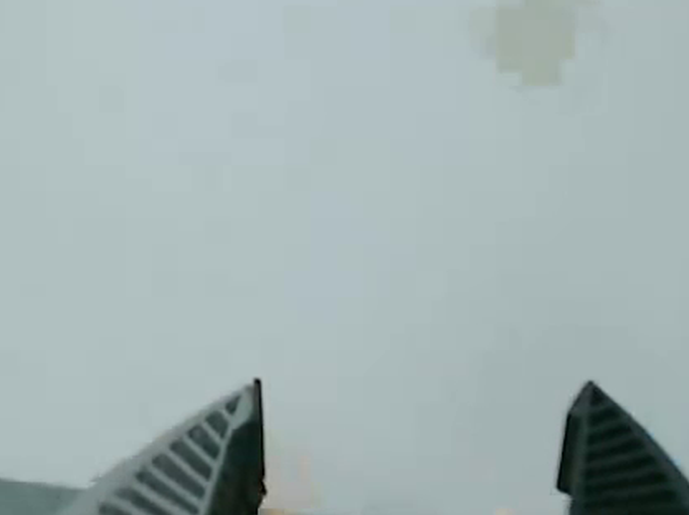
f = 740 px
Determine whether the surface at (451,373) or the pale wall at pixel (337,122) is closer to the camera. the pale wall at pixel (337,122)
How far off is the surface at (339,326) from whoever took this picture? approximately 482 mm
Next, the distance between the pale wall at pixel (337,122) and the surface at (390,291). approximately 114 mm
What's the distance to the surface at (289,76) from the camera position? approximately 419 mm
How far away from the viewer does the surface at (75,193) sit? approximately 426 mm
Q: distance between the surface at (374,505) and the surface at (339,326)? approximately 149 mm
